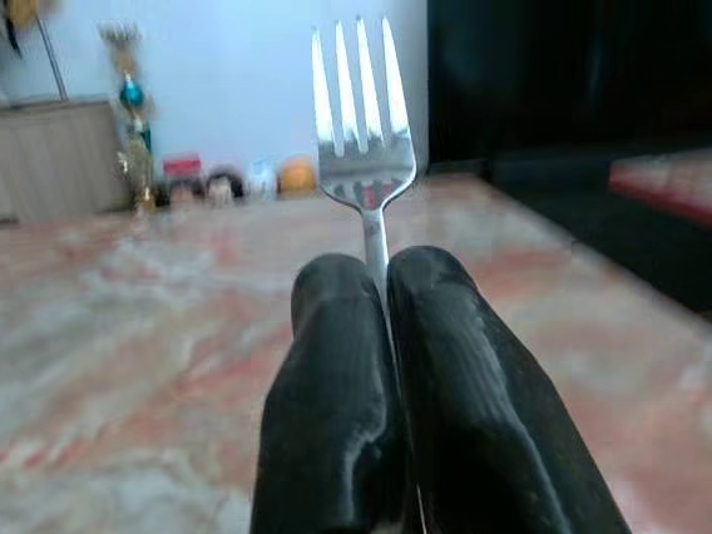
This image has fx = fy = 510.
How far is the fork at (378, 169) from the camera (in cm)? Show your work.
Physical size ≈ 2.4 cm
Edge pixels: (320, 174), (417, 167)
Size in pixels = √((417 - 320)² + (174 - 167)²) = 97 px
Depth = focal length × physical size / size in pixels = 510 × 2.4 / 97 = 12.6 cm
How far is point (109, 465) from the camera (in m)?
0.277
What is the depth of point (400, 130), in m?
0.126
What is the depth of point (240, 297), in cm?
47.4
